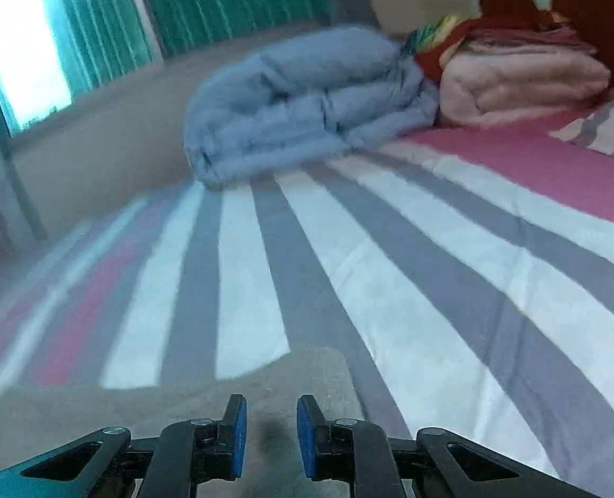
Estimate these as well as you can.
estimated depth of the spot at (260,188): 27.2 in
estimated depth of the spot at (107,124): 57.2 in
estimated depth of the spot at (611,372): 6.1 in
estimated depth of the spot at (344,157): 29.1 in
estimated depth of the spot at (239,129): 29.5 in
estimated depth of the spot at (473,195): 16.1 in
